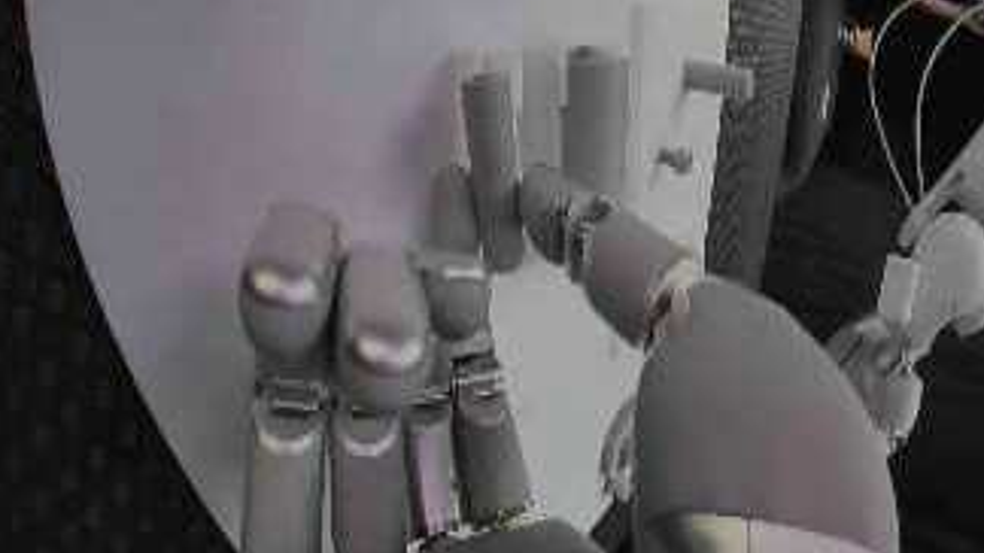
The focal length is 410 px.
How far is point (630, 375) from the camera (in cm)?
30.3
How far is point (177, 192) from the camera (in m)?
0.075
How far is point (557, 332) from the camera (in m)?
0.212
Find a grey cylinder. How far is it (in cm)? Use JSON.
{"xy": [593, 129], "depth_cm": 14.5}
